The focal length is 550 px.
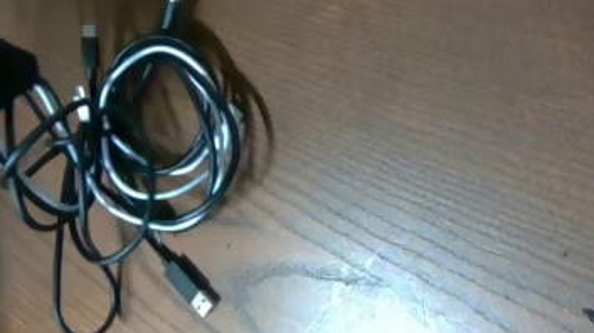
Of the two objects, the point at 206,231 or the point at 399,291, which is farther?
the point at 206,231

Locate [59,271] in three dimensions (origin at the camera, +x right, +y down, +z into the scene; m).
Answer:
(-0.169, 0.076, 0.393)

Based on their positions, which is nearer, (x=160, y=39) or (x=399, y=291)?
(x=399, y=291)

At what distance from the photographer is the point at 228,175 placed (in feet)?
1.01

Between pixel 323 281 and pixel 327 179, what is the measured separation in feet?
0.18

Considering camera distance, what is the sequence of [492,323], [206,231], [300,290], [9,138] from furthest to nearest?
[9,138], [206,231], [300,290], [492,323]

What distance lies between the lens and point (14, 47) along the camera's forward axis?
11.29 inches

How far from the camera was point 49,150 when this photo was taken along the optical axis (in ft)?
1.28

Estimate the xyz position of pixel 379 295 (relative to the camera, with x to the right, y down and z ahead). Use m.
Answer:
(0.043, 0.067, 0.280)

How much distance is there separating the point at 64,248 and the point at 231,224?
0.15 meters

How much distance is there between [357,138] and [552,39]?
0.10m

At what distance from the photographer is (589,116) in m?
0.23

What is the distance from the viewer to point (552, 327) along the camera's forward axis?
0.791ft

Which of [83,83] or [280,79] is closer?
[280,79]

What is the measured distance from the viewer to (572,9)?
23.7cm

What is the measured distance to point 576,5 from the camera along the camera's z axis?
0.777ft

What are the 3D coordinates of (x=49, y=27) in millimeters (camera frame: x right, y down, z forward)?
(-173, -97, 393)

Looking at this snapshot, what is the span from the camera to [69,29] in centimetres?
38.3

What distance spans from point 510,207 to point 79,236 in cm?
28.0

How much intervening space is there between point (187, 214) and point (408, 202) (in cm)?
13.1

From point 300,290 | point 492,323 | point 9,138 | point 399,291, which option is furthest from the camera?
point 9,138

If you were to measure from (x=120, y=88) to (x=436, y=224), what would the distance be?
0.676 feet

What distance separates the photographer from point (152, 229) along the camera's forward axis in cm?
34.9
